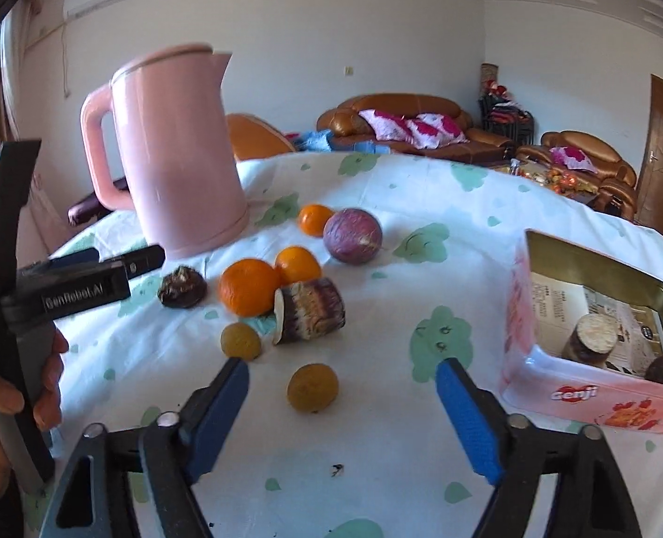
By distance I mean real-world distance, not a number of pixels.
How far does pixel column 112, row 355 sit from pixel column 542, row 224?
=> About 42.7 centimeters.
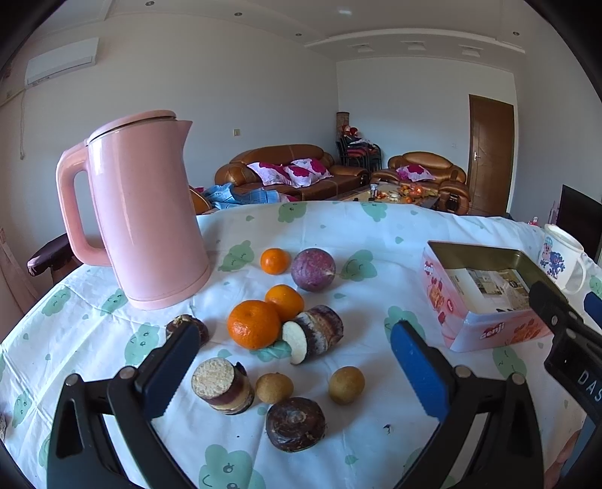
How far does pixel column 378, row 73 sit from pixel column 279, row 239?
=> About 471.2 centimeters.
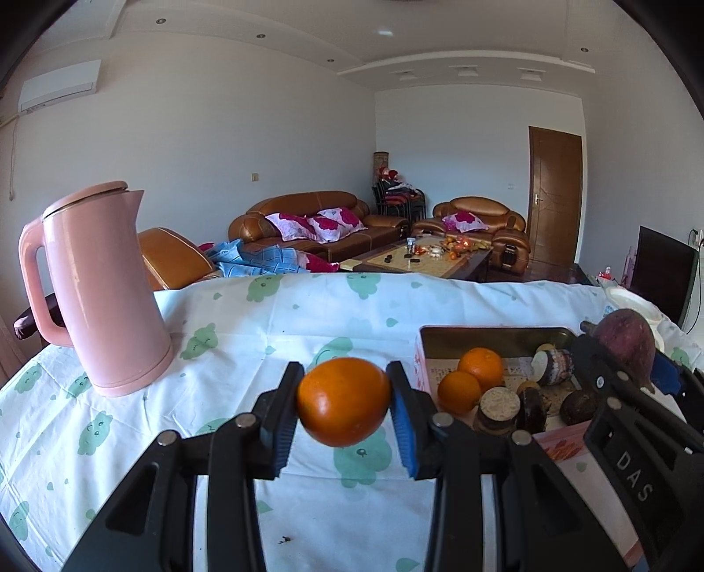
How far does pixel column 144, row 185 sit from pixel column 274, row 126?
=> About 162.8 centimeters.
